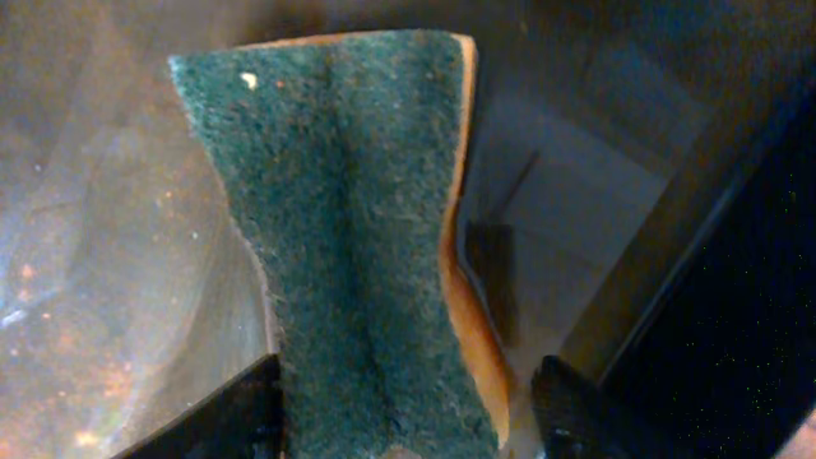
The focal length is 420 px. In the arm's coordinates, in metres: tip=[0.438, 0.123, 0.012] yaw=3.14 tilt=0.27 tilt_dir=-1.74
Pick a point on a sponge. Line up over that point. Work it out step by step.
Sponge: at (329, 114)
Going straight down, the gripper lands at: (406, 376)
Error right in the picture ≈ -0.014 m
Error up in the picture ≈ 0.058 m
Picture right, in the arm's axes = (cos(yaw), sin(yaw)) = (cos(3.14), sin(3.14)) = (-1.000, 0.002)
Picture up, in the arm's axes = (-sin(yaw), cos(yaw)) = (-0.002, -1.000)
Move = error right × picture right + error up × picture up = -0.014 × (-1.000, 0.002) + 0.058 × (-0.002, -1.000) = (0.014, -0.058) m
New position = tip + move = (0.438, 0.123) + (0.014, -0.058) = (0.452, 0.065) m
Length of the move = √(0.014² + (-0.058)²) = 0.060 m
Lined up before the move (within 0.02 m)? 0.060 ≥ 0.02, so no
